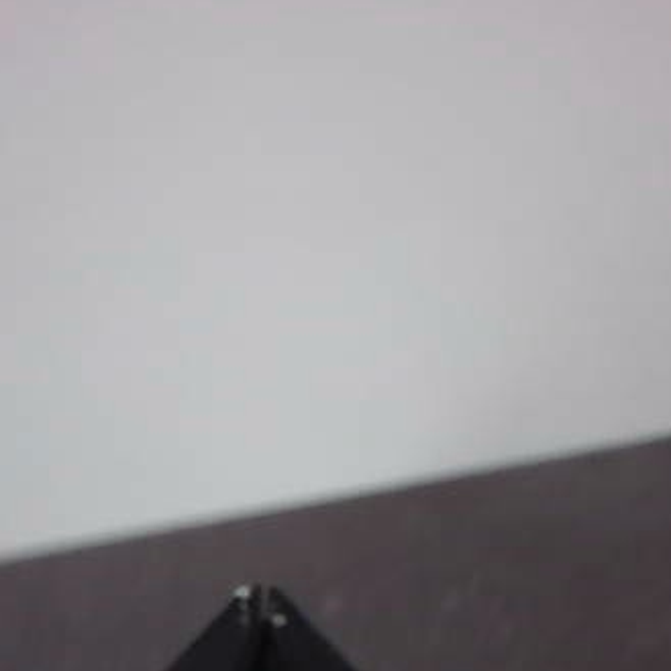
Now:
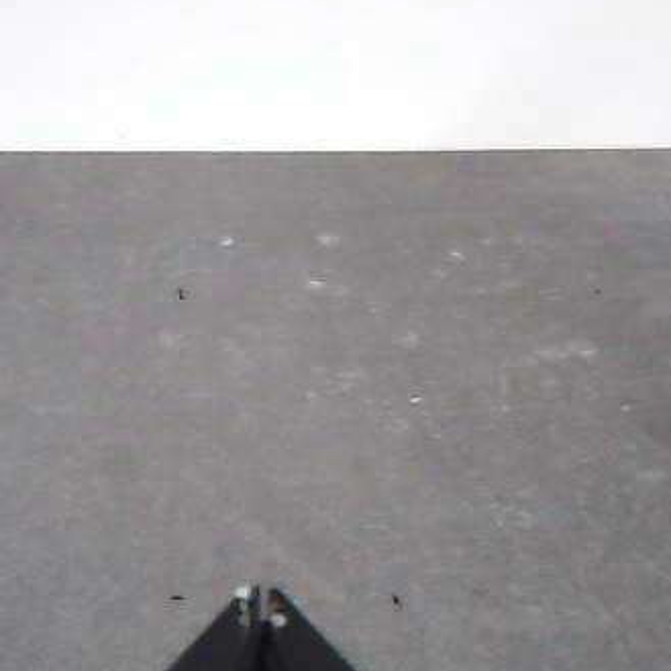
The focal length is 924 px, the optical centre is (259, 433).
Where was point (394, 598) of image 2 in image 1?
out of view
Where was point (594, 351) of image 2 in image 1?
out of view
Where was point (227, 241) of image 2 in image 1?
hidden
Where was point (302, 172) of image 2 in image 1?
[296, 526]
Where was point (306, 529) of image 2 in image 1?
out of view
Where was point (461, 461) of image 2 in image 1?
out of view
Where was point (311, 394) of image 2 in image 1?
out of view
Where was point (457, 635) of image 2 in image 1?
out of view
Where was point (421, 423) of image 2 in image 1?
out of view
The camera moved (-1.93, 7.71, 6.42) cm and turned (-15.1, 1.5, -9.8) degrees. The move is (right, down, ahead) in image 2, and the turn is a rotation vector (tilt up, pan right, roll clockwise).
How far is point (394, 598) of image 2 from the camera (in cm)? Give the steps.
Match in image 1: out of view, so can't triangulate
Depth by eye ≈ 31.2 cm
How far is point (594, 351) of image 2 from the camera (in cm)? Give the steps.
Match in image 1: out of view, so can't triangulate
Depth by eye ≈ 46.7 cm
